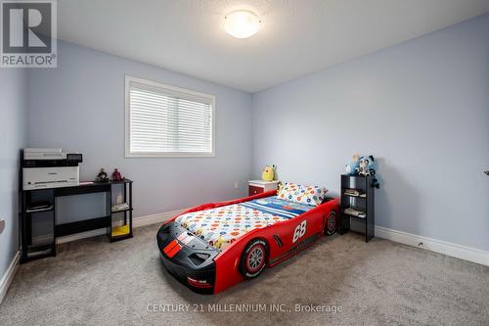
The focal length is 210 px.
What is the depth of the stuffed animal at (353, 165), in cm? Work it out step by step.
Edges: (354, 153), (352, 174)
True size ≈ 30.2 cm
Apparent size = √((354 - 352)² + (174 - 153)²) = 21 px
Distance from the camera = focal length · true size / apparent size = 210 · 30.2 / 21 = 302.0 cm
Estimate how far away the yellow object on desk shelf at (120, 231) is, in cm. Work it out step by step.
Edges: (112, 231), (129, 229)
True size ≈ 24.3 cm
Apparent size = √((129 - 112)² + (231 - 229)²) = 17 px
Distance from the camera = focal length · true size / apparent size = 210 · 24.3 / 17 = 300.2 cm
